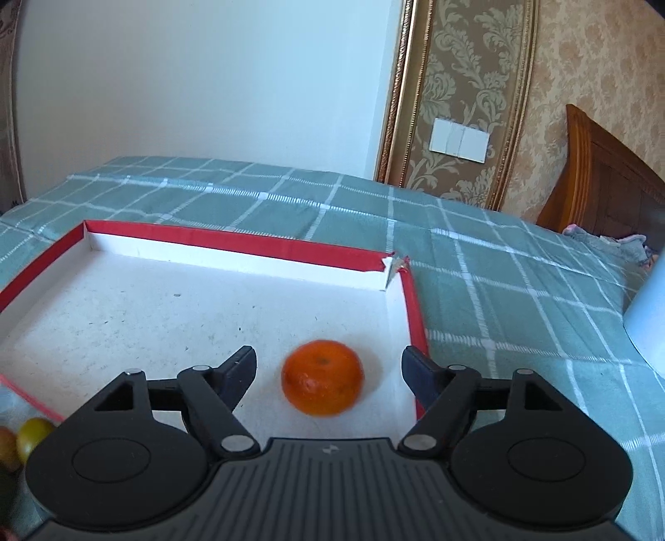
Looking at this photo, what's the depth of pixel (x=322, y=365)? 0.155 m
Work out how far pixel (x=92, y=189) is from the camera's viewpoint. 0.405 m
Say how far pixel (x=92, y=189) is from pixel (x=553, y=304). 0.703 m
